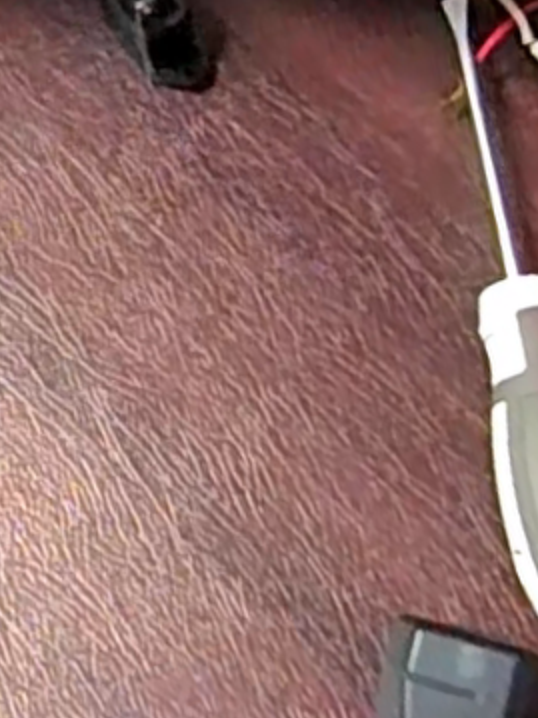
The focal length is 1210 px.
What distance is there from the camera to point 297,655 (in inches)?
12.17

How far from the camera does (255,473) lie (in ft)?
1.072

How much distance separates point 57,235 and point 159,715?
0.141 m

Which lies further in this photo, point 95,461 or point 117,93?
point 117,93

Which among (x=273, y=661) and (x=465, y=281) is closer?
(x=273, y=661)

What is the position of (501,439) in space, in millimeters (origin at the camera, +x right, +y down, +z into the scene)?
(59, 20, 310)

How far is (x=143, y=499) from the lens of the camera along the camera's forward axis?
32.5 cm

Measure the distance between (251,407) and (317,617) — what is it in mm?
60

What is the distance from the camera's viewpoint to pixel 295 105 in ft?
1.216

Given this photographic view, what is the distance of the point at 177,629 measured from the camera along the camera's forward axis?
31.2 centimetres

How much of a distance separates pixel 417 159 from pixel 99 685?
0.177 m

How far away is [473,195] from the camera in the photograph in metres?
0.357

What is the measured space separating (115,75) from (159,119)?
0.021 meters

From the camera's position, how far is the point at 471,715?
251 mm

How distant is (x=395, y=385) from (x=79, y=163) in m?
0.117

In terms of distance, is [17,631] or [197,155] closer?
[17,631]

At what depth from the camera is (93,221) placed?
0.357 metres

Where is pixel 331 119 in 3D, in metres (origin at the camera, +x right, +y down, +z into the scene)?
(0.019, -0.073, 0.369)

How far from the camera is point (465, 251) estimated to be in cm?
35.0

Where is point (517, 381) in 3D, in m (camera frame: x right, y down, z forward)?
(0.063, 0.006, 0.311)

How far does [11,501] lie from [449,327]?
130mm
